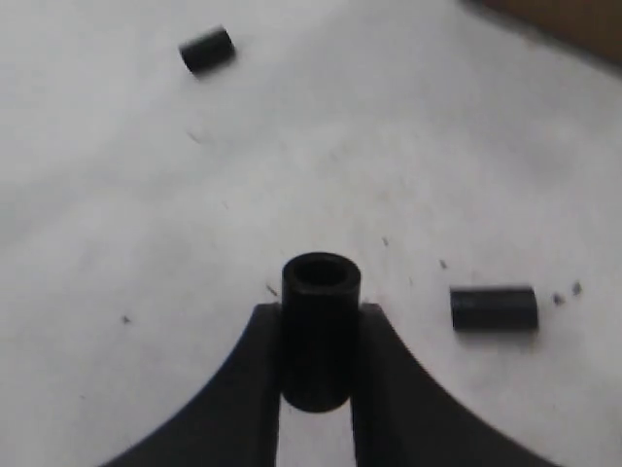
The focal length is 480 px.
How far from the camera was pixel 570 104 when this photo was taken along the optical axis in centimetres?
23.2

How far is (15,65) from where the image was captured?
13.46 inches

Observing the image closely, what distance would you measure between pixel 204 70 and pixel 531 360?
0.240 metres

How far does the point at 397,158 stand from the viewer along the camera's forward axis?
243 mm

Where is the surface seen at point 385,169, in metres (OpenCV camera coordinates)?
(0.035, -0.022, 0.241)

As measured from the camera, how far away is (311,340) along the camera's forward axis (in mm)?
102

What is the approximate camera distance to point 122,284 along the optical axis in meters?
0.252

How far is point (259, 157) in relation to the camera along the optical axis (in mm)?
263

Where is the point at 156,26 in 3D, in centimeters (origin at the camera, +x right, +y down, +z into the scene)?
(-10.8, -12.6, 32.2)

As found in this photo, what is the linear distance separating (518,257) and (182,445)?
0.181 m

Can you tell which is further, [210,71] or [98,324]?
[210,71]

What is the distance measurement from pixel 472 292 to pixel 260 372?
136mm

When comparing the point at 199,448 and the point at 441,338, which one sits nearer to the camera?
the point at 199,448

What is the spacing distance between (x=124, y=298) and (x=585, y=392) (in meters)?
0.214

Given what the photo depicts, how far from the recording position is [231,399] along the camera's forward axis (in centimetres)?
7.5

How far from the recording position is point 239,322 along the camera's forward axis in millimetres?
228

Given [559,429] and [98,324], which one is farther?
[98,324]
